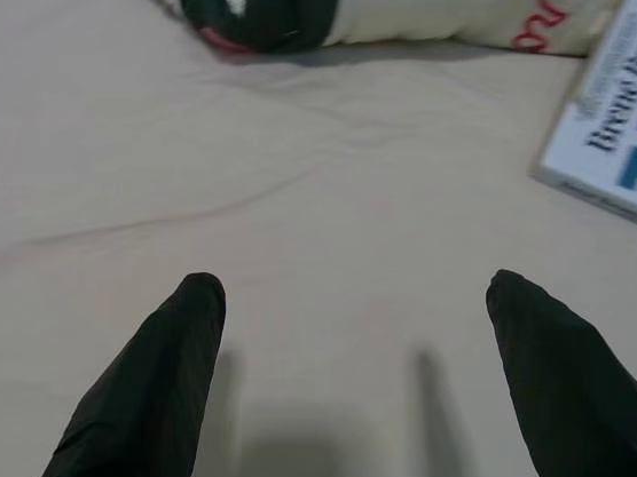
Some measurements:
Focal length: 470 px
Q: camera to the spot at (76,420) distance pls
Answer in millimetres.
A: 66 millimetres
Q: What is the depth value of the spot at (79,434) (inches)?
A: 2.5 inches
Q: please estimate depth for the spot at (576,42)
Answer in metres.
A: 0.268 metres
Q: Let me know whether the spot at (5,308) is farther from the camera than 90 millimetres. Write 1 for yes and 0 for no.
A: 1
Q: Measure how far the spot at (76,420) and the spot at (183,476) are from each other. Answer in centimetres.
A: 2.0 centimetres
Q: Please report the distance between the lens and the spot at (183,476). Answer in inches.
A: 3.0 inches
